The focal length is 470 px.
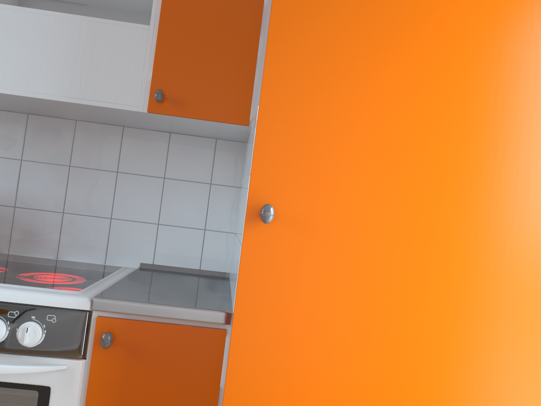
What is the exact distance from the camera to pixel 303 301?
0.97 metres

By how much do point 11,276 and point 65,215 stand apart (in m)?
0.53

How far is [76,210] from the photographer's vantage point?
1.85 meters

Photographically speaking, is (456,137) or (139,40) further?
(139,40)

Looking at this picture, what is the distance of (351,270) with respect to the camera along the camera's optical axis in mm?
966

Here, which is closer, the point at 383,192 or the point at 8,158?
the point at 383,192

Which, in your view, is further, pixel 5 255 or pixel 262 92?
pixel 5 255

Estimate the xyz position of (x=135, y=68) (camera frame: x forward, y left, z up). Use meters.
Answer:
(1.54, 0.40, 0.42)

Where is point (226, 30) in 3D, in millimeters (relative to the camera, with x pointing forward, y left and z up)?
(1553, 100, 553)

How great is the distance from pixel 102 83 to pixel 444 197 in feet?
3.68

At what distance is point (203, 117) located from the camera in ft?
5.05

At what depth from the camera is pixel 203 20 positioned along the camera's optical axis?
61.0 inches

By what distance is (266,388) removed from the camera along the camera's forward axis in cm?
96

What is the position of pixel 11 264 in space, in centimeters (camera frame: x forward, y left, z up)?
(156, 82, -22)

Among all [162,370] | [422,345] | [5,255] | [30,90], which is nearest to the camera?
[422,345]

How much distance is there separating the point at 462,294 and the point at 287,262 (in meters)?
0.36

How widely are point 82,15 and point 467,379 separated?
1835 millimetres

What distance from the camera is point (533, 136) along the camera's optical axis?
97 cm

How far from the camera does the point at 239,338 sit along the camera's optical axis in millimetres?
964

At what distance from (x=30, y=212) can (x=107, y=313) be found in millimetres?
844

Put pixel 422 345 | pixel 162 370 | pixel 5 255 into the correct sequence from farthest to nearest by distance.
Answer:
pixel 5 255 → pixel 162 370 → pixel 422 345

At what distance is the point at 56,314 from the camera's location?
46.6 inches

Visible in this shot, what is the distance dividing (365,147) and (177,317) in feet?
2.10
